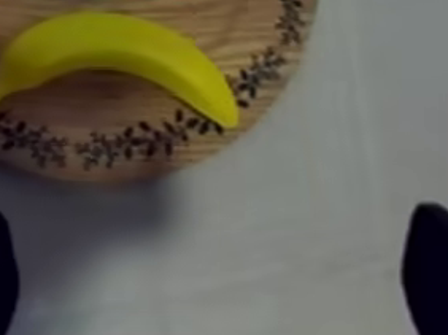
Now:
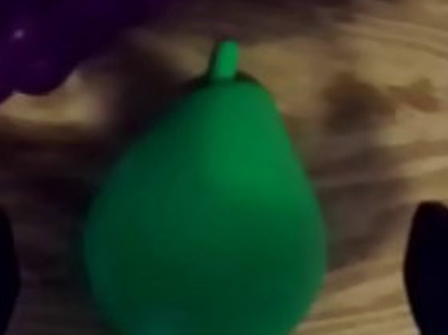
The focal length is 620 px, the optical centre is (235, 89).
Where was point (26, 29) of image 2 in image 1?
out of view
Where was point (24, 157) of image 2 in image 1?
out of view
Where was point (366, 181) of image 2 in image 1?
out of view
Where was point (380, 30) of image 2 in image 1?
out of view
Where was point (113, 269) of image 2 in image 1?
out of view
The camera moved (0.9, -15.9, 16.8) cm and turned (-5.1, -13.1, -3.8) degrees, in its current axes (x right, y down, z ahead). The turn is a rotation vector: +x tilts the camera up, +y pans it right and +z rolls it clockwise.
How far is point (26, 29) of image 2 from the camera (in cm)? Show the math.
Match in image 1: out of view, so can't triangulate
Estimated depth ≈ 14.6 cm
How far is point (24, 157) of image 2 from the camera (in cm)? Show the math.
Match in image 1: out of view, so can't triangulate
Estimated depth ≈ 18.0 cm
